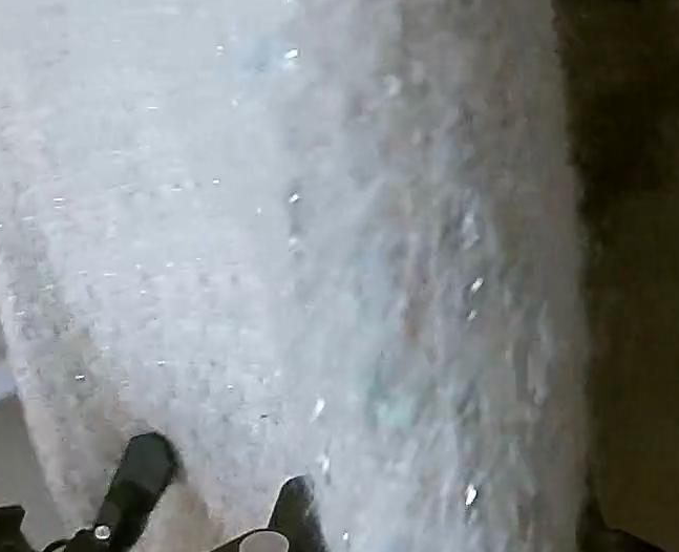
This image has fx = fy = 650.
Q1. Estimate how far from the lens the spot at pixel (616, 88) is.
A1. Approx. 144 mm

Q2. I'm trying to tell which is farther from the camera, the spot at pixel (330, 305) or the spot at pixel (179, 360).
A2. The spot at pixel (179, 360)

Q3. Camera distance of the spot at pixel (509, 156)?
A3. Approx. 70 mm

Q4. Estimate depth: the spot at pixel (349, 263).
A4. Approx. 73 mm

